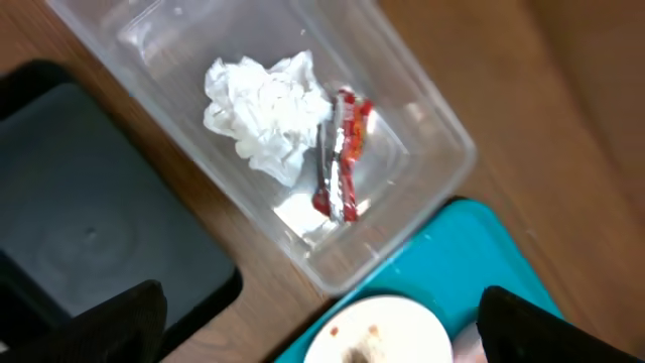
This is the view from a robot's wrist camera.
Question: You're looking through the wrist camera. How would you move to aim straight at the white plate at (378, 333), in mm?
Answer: Right by 64 mm and down by 256 mm

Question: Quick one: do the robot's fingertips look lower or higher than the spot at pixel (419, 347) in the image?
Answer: Higher

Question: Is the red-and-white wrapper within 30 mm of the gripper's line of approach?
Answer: No

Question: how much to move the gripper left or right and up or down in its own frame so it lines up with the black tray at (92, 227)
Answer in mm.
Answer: Left by 227 mm and down by 107 mm

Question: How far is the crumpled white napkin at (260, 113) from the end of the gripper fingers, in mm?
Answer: 239 mm

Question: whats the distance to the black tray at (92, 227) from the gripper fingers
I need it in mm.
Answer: 318 mm

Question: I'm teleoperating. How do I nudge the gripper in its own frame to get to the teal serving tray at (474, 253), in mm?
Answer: Right by 193 mm, down by 195 mm and forward by 267 mm

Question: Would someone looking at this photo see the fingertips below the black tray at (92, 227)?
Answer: Yes

